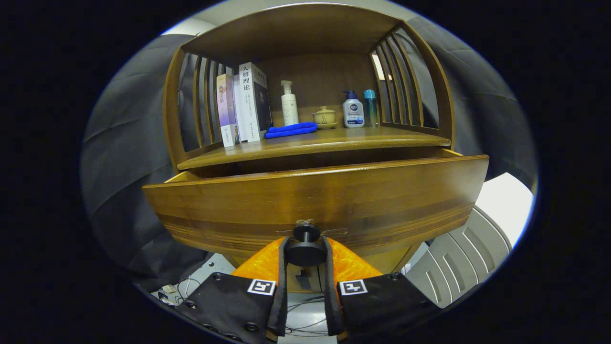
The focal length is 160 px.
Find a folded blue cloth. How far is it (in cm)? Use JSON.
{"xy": [291, 130], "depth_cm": 37.7}
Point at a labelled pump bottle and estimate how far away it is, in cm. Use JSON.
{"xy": [353, 111], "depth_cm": 41.3}
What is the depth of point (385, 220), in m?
0.14
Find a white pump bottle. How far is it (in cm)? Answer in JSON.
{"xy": [289, 103], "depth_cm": 39.9}
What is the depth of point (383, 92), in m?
0.42
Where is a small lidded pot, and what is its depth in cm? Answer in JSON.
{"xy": [325, 117], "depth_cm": 42.3}
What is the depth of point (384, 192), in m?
0.13
